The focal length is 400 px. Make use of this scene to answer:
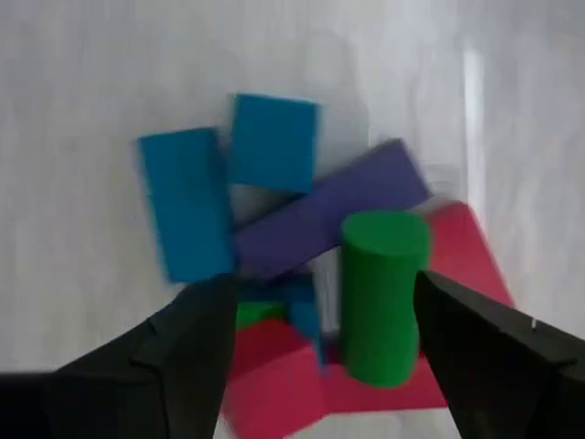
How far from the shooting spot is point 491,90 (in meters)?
0.151

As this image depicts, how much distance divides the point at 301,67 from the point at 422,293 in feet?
0.328

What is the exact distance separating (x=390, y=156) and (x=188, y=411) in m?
0.115

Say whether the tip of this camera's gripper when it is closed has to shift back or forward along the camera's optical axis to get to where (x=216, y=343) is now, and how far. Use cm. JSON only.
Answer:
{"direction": "back", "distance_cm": 2.9}

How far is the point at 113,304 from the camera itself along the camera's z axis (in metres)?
0.185

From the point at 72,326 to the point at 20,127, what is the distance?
3.69 inches

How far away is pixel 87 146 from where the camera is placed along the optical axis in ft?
0.558

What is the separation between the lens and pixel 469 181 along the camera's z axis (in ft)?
0.522

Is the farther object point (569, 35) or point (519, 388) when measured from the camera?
point (569, 35)

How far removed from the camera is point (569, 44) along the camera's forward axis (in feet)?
0.477

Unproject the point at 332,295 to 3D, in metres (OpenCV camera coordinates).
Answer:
(0.017, 0.033, 0.173)

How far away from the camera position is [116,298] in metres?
0.184

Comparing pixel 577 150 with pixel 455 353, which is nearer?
pixel 455 353

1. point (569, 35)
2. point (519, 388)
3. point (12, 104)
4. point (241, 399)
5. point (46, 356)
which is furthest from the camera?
point (46, 356)

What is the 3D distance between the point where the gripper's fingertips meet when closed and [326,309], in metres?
0.069

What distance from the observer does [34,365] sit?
19.6 cm

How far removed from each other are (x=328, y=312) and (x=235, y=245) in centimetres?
5.2

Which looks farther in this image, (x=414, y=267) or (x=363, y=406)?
(x=363, y=406)

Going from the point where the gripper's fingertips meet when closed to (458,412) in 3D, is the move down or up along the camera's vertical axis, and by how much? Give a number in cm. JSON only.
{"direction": "down", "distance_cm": 2.3}

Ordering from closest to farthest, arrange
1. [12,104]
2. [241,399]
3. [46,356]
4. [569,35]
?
1. [241,399]
2. [569,35]
3. [12,104]
4. [46,356]

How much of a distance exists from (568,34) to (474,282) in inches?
3.86

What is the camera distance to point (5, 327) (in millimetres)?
193

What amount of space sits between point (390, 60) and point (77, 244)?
6.16 inches

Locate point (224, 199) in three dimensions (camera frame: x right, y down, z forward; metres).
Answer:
(-0.027, -0.008, 0.160)

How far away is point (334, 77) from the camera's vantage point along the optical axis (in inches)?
6.12

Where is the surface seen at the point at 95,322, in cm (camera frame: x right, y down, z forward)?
(-9.4, 4.9, 18.8)

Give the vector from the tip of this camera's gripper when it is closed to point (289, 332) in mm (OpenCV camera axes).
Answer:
(-12, 20, 29)
